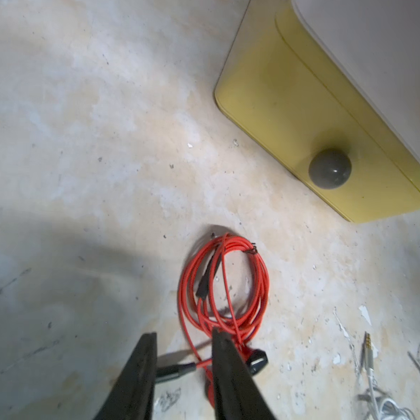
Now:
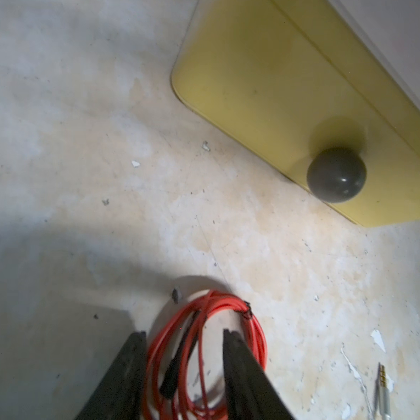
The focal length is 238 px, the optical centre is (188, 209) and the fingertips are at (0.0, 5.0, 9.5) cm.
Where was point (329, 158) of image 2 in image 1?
[325, 155]
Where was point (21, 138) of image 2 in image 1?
[124, 117]
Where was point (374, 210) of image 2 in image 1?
[360, 205]
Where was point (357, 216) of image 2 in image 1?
[347, 211]
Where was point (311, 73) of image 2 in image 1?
[313, 94]
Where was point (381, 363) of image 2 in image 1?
[367, 332]
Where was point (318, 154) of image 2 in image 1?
[317, 153]
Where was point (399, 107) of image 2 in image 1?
[372, 121]
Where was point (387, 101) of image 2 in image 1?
[364, 117]
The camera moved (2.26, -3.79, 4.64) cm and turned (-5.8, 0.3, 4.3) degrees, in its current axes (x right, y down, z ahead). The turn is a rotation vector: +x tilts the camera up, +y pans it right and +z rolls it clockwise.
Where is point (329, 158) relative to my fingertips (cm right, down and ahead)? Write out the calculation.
Match in image 1: (325, 155)
Lens distortion: small
With the camera's turn undone = (325, 155) rotated by (5.8, -0.3, -4.3) degrees = (322, 119)
Parallax in y = 119 - 158 = -39 px
Pixels from centre = 119 - 209 = -90 px
Depth = (focal length * move down - pixels from centre * move ahead) / parallax = (238 * (-3.79) - (-90) * 4.64) / (-39) = (-902.02 - (-417.6)) / (-39) = -484.42 / (-39) = 12.4 cm
Right of the camera: about 7.4 cm
Down from the camera: about -2.5 cm
From the fingertips = (right, down, depth) - fingertips = (7.4, -2.5, 12.4) - (0.0, 5.0, 9.5) = (7.4, -7.5, 2.9) cm
Would closing now pinch that exact spot? no
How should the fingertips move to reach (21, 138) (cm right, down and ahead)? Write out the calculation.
Match in image 1: (124, 117)
Lens distortion: small
With the camera's turn undone = (124, 117) rotated by (5.8, -0.3, -4.3) degrees = (112, 93)
Parallax in x = 112 - 21 = 91 px
Pixels from centre = 112 - 188 = -76 px
Depth = (focal length * move right - pixels from centre * move ahead) / parallax = (238 * 2.26 - (-76) * 4.64) / 91 = (537.88 - (-352.64)) / 91 = 890.52 / 91 = 9.8 cm
Right of the camera = (x - centre x) * depth / focal length = (21 - 188) * 9.8 / 238 = -6.9 cm
Down from the camera = (y - centre y) * depth / focal length = (138 - 209) * 9.8 / 238 = -2.9 cm
From the fingertips = (right, down, depth) - fingertips = (-6.9, -2.9, 9.8) - (0.0, 5.0, 9.5) = (-6.9, -7.9, 0.3) cm
Would closing now pinch that exact spot? no
